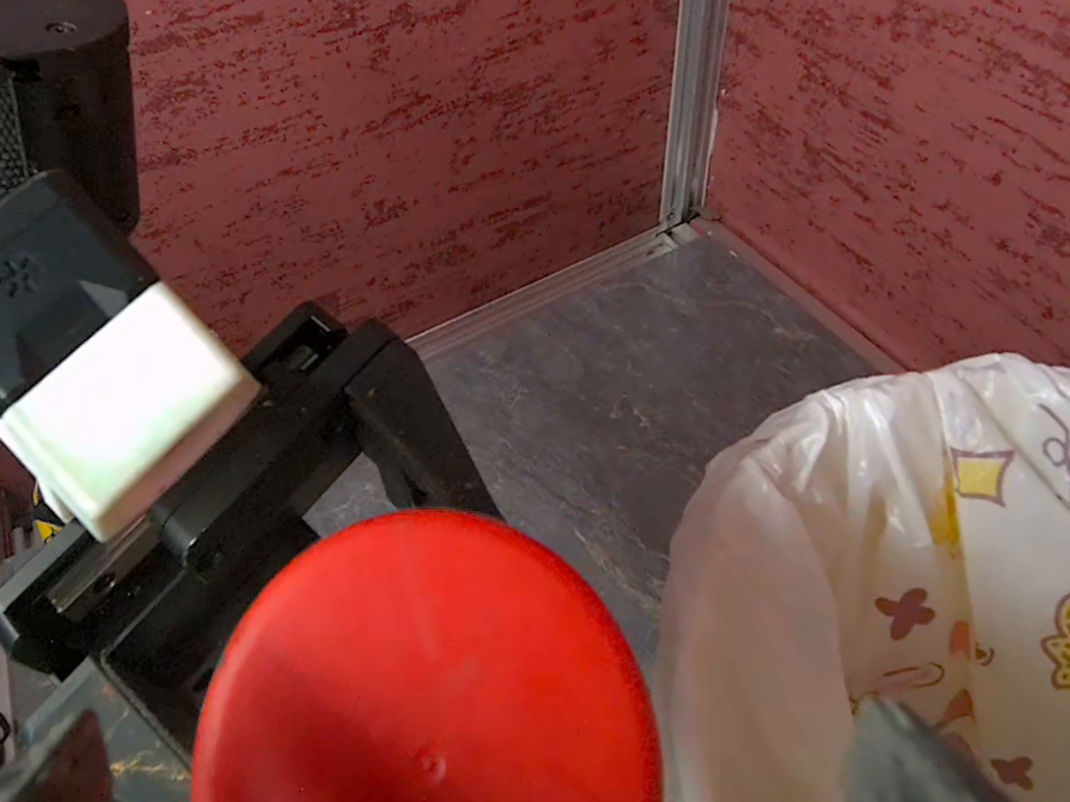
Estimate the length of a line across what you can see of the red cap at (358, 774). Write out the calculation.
Physical size: about 6.0 cm
Opposite edges: (194, 774), (658, 774)
Size in pixels = 658 - 194 = 464 px
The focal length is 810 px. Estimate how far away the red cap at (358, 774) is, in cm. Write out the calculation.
Distance from the camera = focal length * physical size / size in pixels = 810 * 6.0 / 464 = 10.5 cm
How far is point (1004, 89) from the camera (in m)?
0.548
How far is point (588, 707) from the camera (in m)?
0.108
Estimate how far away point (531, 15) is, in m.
0.694
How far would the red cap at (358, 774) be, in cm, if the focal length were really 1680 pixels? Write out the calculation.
Distance from the camera = focal length * physical size / size in pixels = 1680 * 6.0 / 464 = 21.7 cm
